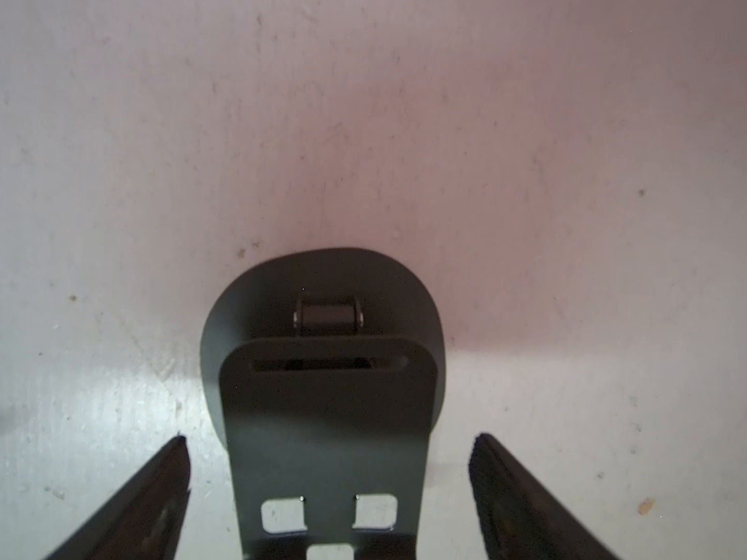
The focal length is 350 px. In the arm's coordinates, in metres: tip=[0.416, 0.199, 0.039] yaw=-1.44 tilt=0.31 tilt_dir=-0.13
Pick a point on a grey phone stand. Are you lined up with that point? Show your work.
Grey phone stand: at (327, 403)
Going straight down, the gripper lands at: (336, 452)
Gap right in the image: about -0.003 m
Gap up in the image: about 0.015 m
Image right, in the arm's axes = (cos(yaw), sin(yaw)) = (cos(-1.44), sin(-1.44)) = (0.130, -0.991)
Image up, in the arm's axes = (-sin(yaw), cos(yaw)) = (0.991, 0.130)
Move = gap right * image right + gap up * image up = -0.003 * (0.130, -0.991) + 0.015 * (0.991, 0.130) = (0.014, 0.005) m
Goal = tip + move = (0.416, 0.199) + (0.014, 0.005) = (0.430, 0.204) m
Distance to move = sqrt(0.014^2 + 0.005^2) = 0.015 m
Lined up (within 0.02 m)? 0.015 < 0.02, so yes
